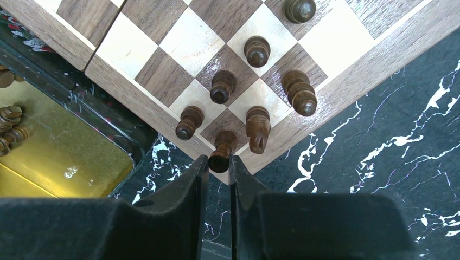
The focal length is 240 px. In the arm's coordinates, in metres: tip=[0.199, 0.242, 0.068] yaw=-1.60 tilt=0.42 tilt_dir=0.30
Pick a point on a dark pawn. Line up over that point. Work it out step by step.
Dark pawn: pixel (192, 116)
Where the gripper would land: (218, 160)
Gap right in the image ~ -0.021 m
Gap up in the image ~ 0.020 m
Image right, in the arm's axes = (cos(yaw), sin(yaw)) = (cos(-1.60), sin(-1.60)) = (-0.029, -1.000)
Image up, in the arm's axes = (-sin(yaw), cos(yaw)) = (1.000, -0.029)
Move = gap right * image right + gap up * image up = -0.021 * (-0.029, -1.000) + 0.020 * (1.000, -0.029) = (0.021, 0.020) m
Goal = tip + move = (0.199, 0.242) + (0.021, 0.020) = (0.220, 0.262) m
Length of the move = sqrt(0.021**2 + 0.020**2) = 0.029 m
Lined up already (within 0.02 m)? 0.029 >= 0.02, so no
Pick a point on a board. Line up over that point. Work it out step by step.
Board: pixel (174, 40)
Where the gripper would land: (218, 160)
Gap right in the image ~ -0.030 m
Gap up in the image ~ 0.068 m
Image right, in the arm's axes = (cos(yaw), sin(yaw)) = (cos(-1.60), sin(-1.60)) = (-0.029, -1.000)
Image up, in the arm's axes = (-sin(yaw), cos(yaw)) = (1.000, -0.029)
Move = gap right * image right + gap up * image up = -0.030 * (-0.029, -1.000) + 0.068 * (1.000, -0.029) = (0.069, 0.028) m
Goal = tip + move = (0.199, 0.242) + (0.069, 0.028) = (0.268, 0.270) m
Length of the move = sqrt(0.069**2 + 0.028**2) = 0.074 m
Lined up already (within 0.02 m)? 0.074 >= 0.02, so no
